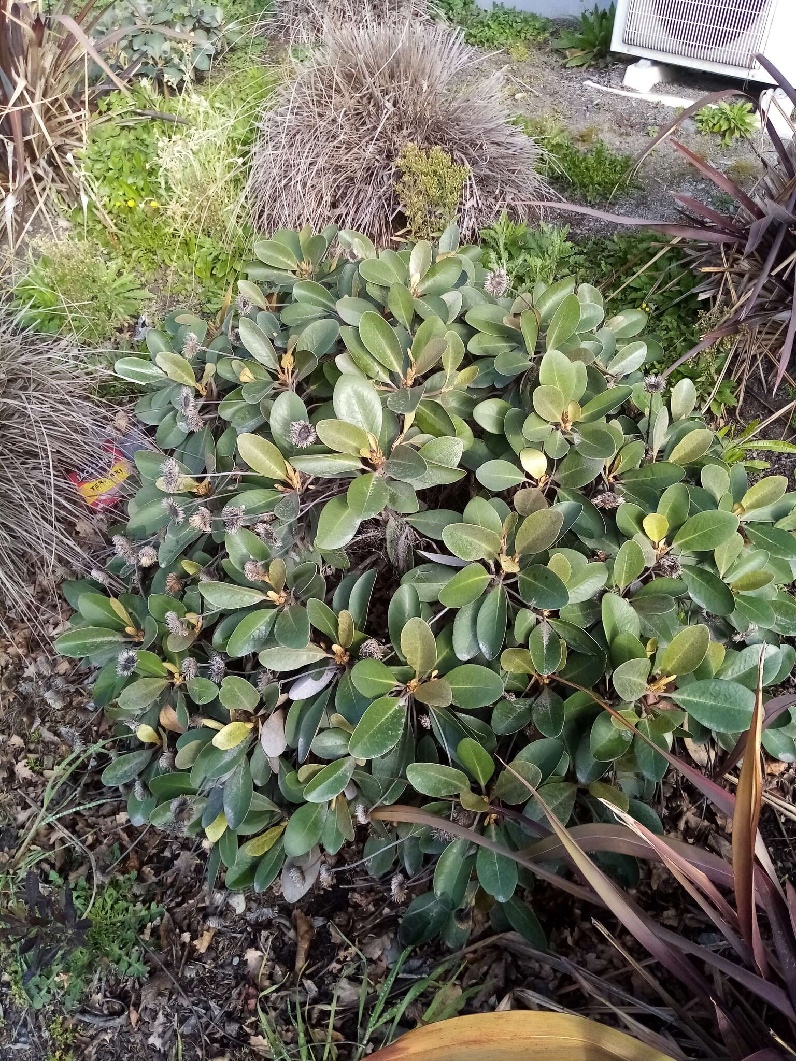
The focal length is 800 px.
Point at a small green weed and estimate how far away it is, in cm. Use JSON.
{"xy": [77, 292], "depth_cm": 154.3}
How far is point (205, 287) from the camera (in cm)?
159.6
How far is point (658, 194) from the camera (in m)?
1.62
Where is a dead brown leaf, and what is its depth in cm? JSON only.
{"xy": [301, 939], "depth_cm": 93.5}
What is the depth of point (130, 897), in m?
1.01
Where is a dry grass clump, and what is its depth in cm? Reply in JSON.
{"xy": [374, 127], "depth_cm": 162.4}
